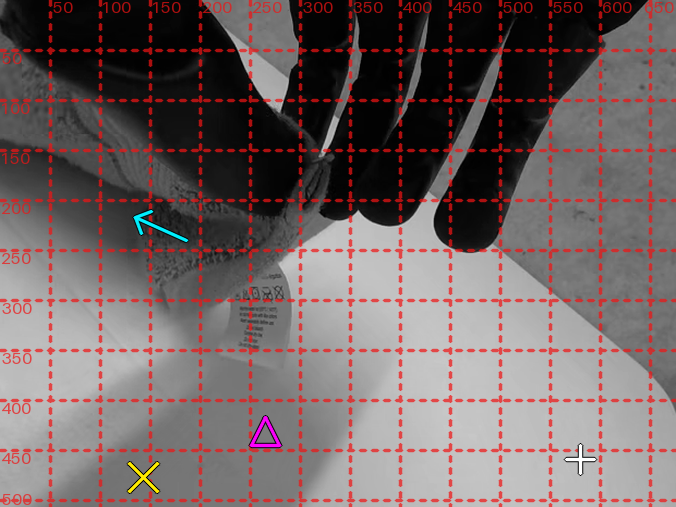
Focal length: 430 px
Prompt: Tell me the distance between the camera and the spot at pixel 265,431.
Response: 20.0 cm

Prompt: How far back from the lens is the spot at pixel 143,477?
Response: 15.8 cm

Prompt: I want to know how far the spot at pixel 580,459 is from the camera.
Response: 32.6 cm

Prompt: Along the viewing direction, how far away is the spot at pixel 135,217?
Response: 25.6 cm

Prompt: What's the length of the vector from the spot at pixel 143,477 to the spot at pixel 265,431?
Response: 5.7 cm

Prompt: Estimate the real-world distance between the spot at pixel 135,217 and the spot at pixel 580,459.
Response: 36.1 cm

